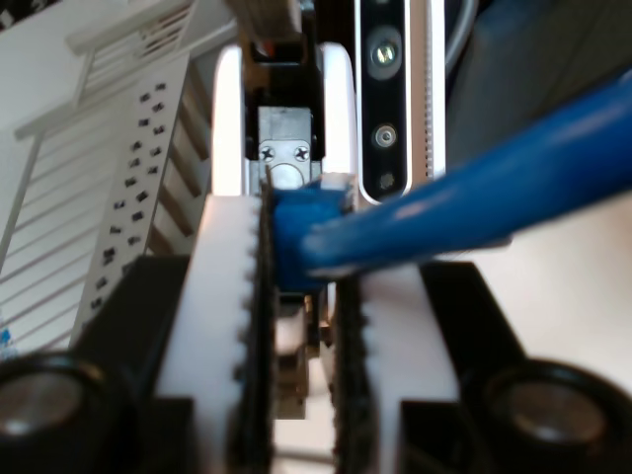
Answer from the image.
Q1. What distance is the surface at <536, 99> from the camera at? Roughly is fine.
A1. Approximately 1.5 m

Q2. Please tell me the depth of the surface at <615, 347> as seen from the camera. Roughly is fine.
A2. Approximately 1.4 m

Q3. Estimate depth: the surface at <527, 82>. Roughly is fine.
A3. Approximately 1.4 m

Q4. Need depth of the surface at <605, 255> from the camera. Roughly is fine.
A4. Approximately 1.4 m

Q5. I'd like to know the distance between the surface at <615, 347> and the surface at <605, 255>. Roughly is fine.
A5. Approximately 0.2 m

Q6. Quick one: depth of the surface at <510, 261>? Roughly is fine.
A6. Approximately 1.5 m

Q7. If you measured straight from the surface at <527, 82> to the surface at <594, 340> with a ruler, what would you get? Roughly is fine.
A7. Approximately 0.6 m

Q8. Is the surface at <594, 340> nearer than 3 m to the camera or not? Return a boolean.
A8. True

